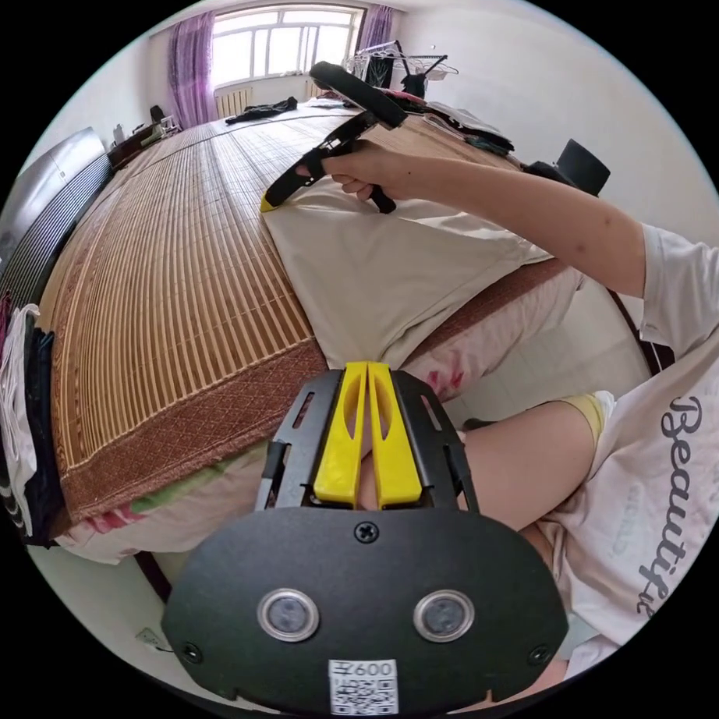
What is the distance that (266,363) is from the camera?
0.947 ft

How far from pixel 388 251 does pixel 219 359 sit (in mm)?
322

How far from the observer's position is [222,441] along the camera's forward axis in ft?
0.780

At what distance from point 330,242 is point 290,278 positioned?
95 mm

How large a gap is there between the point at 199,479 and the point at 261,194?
64.2cm

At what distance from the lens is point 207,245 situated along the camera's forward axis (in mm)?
362

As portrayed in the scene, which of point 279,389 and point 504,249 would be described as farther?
point 504,249

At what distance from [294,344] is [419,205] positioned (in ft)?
1.305

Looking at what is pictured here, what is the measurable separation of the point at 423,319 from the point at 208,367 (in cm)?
33.1

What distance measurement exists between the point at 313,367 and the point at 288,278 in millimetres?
168

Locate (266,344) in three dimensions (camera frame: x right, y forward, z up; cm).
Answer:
(-13.5, 30.0, 2.3)

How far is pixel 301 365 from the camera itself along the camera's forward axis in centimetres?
29.4

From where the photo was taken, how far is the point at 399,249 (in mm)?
353

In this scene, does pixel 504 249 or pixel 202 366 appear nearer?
pixel 202 366

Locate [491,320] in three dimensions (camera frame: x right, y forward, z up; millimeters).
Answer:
(258, 378, 77)

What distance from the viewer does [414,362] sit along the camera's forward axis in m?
0.323

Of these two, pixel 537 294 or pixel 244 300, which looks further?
pixel 537 294

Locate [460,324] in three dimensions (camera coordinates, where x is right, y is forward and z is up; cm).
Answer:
(17.6, 35.5, 6.3)

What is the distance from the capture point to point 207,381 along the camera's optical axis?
0.266m

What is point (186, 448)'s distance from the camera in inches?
8.72

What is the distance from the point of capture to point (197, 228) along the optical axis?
15.05 inches
